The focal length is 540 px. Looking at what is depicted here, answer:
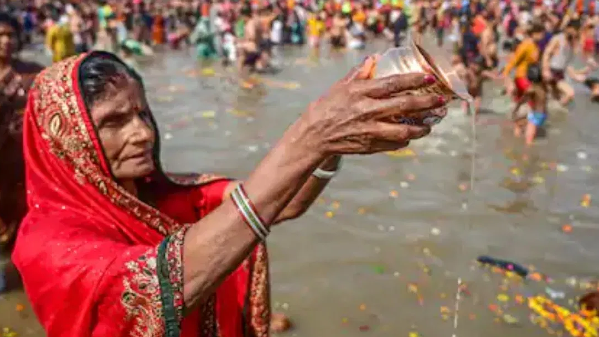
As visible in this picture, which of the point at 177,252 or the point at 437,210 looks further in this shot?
the point at 437,210

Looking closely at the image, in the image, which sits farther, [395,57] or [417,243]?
[417,243]

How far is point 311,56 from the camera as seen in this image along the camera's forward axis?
18384 mm

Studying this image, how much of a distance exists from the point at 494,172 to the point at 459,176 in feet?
1.81

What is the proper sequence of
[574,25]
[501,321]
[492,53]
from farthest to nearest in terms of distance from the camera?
1. [574,25]
2. [492,53]
3. [501,321]

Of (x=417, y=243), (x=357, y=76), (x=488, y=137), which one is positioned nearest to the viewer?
(x=357, y=76)

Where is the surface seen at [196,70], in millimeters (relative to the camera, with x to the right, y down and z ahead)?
(-2988, -2867, 15605)

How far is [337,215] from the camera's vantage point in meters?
5.79

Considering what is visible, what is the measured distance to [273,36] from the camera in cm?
1952

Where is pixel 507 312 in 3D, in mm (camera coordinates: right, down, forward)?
(1567, 1083, 4103)

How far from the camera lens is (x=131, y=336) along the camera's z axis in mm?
1473

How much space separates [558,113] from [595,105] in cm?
120

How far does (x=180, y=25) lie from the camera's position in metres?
22.2

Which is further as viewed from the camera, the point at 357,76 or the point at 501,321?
the point at 501,321

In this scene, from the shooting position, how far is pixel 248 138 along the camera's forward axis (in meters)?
8.64

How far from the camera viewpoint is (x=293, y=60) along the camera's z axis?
17.7 meters

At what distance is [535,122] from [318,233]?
4.78m

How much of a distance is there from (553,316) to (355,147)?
3.49 m

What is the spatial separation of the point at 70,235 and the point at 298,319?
8.85 ft

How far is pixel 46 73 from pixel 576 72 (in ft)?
42.0

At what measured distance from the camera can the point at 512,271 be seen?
15.2 ft

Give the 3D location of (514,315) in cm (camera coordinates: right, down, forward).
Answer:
(160, 110, 407)

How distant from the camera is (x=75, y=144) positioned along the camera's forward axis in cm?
172
